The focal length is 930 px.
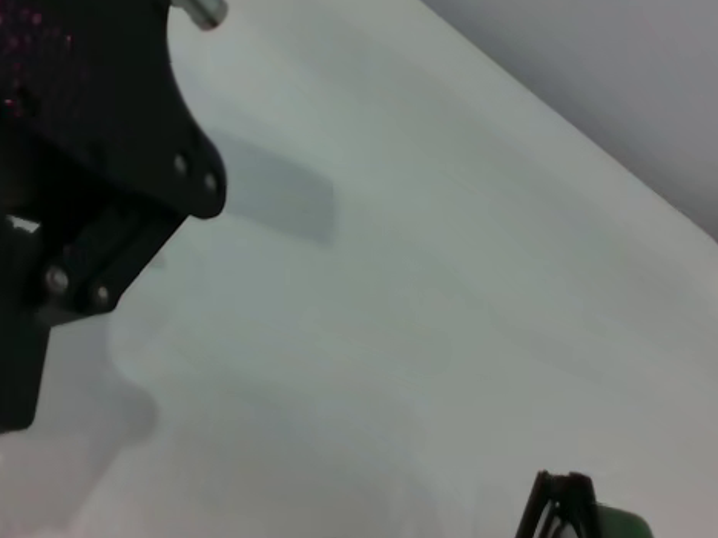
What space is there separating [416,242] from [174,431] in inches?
7.53

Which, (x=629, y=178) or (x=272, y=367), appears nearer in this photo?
(x=272, y=367)

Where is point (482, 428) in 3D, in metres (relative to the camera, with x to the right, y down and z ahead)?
(0.052, 0.068, 0.393)

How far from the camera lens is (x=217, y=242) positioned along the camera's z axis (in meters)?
0.350

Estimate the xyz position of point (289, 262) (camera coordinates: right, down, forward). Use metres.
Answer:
(-0.028, -0.002, 0.372)

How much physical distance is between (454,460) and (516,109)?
332 millimetres

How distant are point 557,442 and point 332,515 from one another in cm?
15.5

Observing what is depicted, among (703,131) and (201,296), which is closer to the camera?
(201,296)

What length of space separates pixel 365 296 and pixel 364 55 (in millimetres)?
188

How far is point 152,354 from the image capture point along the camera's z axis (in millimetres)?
299

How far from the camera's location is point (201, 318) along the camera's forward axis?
1.056 feet

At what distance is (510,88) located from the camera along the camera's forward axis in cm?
65.2

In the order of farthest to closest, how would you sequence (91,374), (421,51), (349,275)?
(421,51) > (349,275) > (91,374)

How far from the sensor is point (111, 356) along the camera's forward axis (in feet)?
0.946

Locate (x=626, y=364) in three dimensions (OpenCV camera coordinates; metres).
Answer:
(0.149, 0.053, 0.520)

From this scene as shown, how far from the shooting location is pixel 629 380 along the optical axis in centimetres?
51.2

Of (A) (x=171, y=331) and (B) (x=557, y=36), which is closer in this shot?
(A) (x=171, y=331)

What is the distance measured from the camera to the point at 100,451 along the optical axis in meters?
0.266

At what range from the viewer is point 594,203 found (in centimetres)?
63.2

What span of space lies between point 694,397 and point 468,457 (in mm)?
236

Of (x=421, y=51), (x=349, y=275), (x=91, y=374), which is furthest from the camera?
(x=421, y=51)

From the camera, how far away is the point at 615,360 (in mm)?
514
